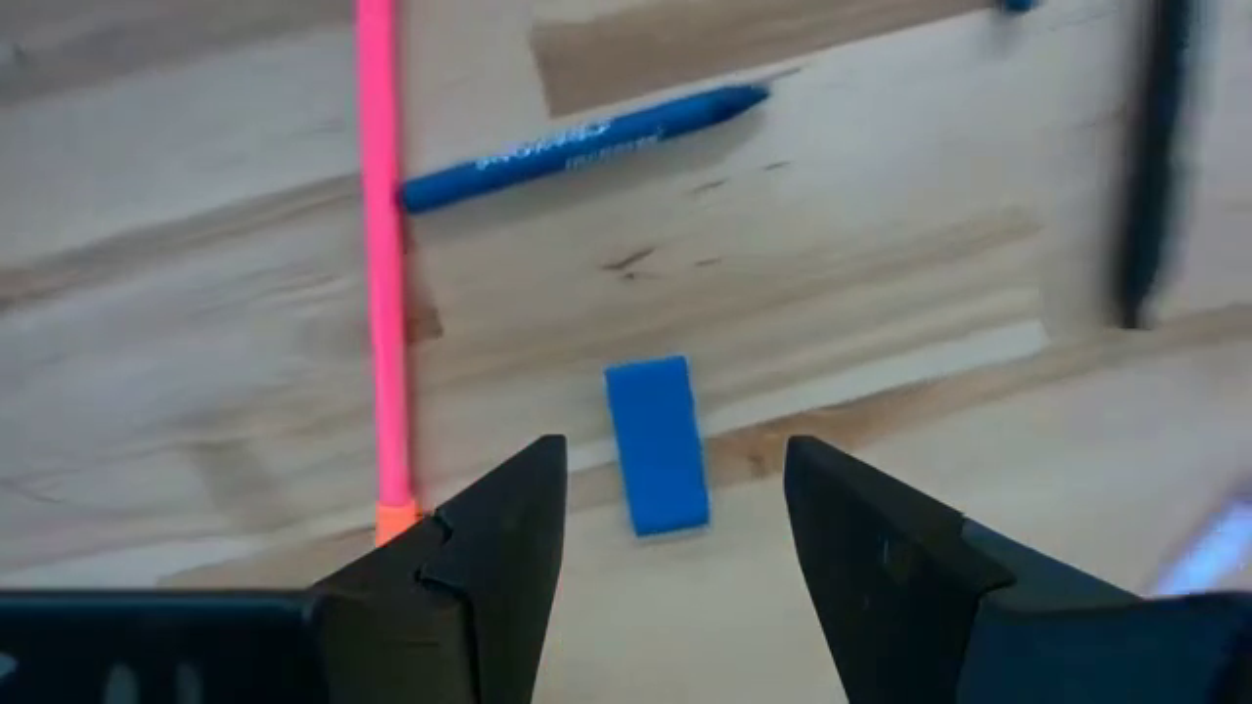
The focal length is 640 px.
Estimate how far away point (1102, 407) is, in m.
0.175
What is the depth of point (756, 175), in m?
0.154
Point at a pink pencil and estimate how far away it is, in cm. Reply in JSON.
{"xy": [382, 274], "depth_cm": 15.3}
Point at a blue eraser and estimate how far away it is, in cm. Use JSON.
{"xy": [656, 444], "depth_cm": 16.4}
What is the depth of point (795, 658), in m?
0.188
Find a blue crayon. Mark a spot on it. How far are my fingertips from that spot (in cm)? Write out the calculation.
Where the fingertips would meet: pixel (689, 468), depth ≈ 11.0 cm
Blue crayon: pixel (583, 143), depth ≈ 14.7 cm
Ahead = object depth − fingertip depth = 14.7 − 11.0 = 3.7 cm
Right of the fingertips ≈ -2.1 cm
Down from the fingertips ≈ -6.9 cm
Straight-line distance = √(ahead² + right² + down²) = √(3.7² + (-2.1)² + (-6.9)²) = 8.1 cm
